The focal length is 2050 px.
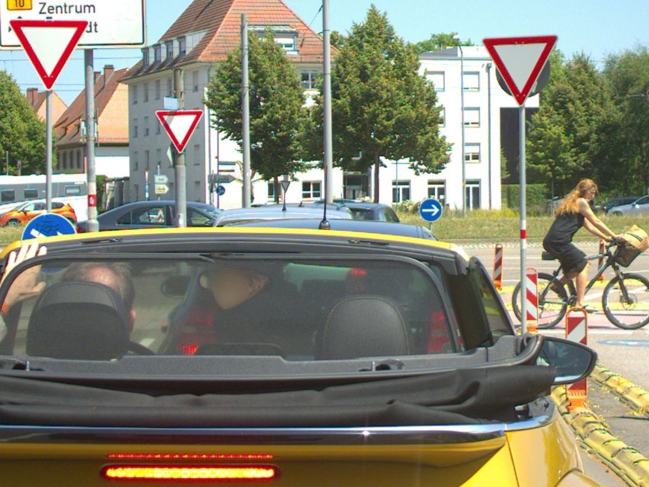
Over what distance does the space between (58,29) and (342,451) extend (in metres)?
18.1

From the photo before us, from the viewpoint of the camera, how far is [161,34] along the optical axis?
2562 cm

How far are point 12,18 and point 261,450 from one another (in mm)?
21868

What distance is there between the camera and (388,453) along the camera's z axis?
11.8ft

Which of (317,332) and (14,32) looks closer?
(317,332)

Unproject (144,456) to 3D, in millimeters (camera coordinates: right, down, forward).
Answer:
(-314, 370, 3583)

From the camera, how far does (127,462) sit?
11.1ft

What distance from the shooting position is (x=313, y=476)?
3.34 m

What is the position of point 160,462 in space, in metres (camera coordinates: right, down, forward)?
(-0.28, 0.36, 3.44)

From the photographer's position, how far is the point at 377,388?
4.62 meters

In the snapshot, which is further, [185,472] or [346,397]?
[346,397]

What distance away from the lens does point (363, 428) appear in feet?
12.0

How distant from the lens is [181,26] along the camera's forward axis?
26005 millimetres

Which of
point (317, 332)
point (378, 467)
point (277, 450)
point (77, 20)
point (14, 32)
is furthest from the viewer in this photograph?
point (14, 32)

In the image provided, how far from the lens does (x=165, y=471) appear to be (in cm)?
348

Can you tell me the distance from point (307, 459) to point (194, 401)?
1.06ft

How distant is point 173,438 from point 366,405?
362 mm

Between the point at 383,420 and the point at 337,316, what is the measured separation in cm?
92

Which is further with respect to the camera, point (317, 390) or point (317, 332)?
point (317, 332)

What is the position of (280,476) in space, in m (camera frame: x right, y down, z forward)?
(-0.07, 0.38, 3.34)

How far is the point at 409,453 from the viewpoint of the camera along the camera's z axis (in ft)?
11.9

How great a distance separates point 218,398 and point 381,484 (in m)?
0.47

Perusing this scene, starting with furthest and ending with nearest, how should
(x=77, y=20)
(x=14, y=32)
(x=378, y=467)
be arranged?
(x=14, y=32) > (x=77, y=20) > (x=378, y=467)
